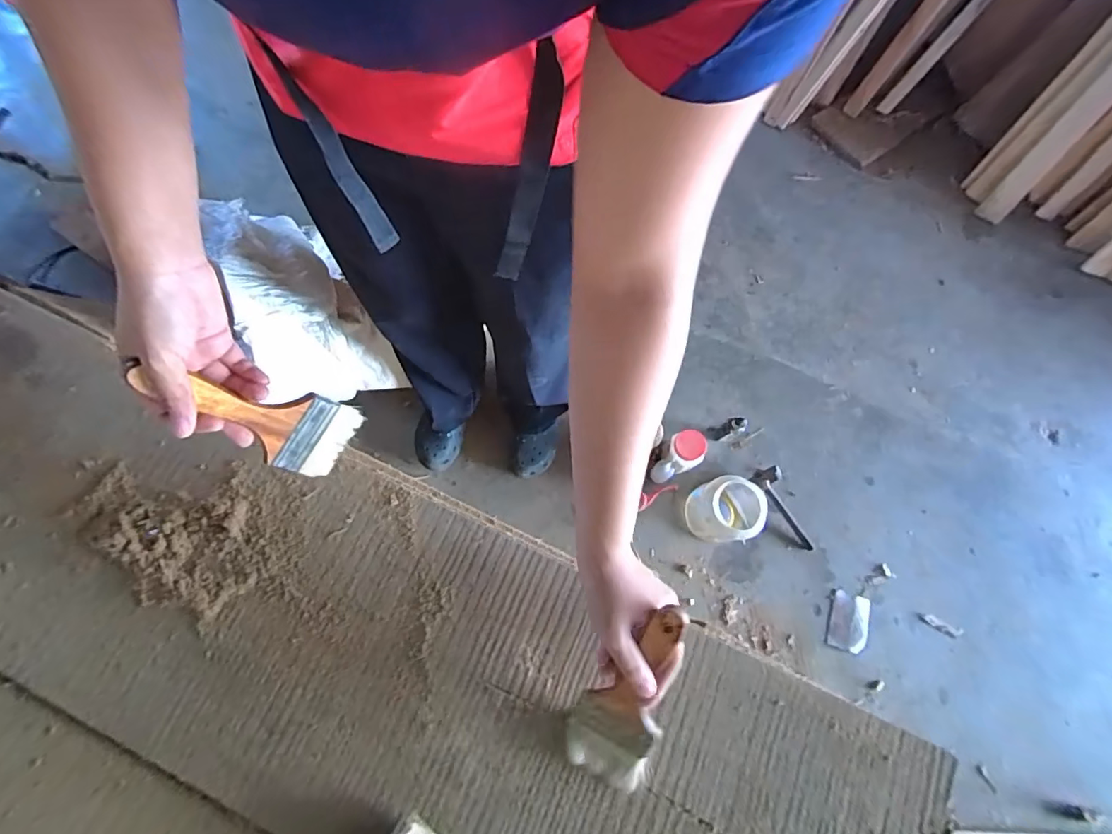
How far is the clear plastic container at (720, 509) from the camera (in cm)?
106.4
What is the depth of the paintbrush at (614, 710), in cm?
43.3
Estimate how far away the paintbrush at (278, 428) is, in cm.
42.5
